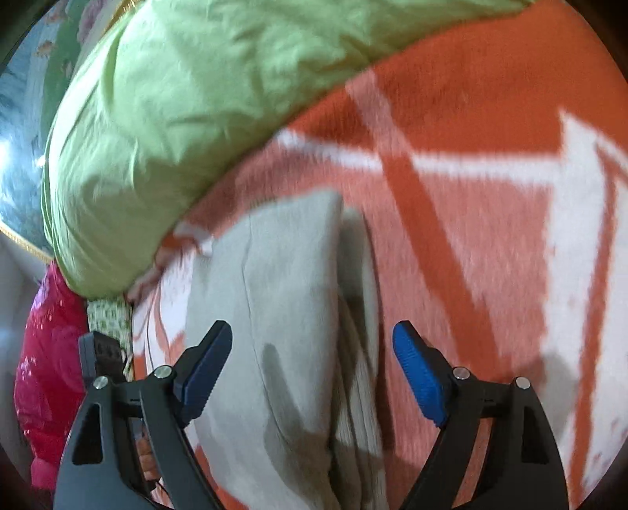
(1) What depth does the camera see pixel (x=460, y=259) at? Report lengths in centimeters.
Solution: approx. 12.0 centimeters
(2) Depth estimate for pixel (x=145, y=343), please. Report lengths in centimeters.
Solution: approx. 44.4 centimeters
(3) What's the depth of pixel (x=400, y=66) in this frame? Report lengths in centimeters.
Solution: approx. 14.7 centimeters
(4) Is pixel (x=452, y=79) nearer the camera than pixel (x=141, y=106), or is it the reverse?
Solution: pixel (x=452, y=79)
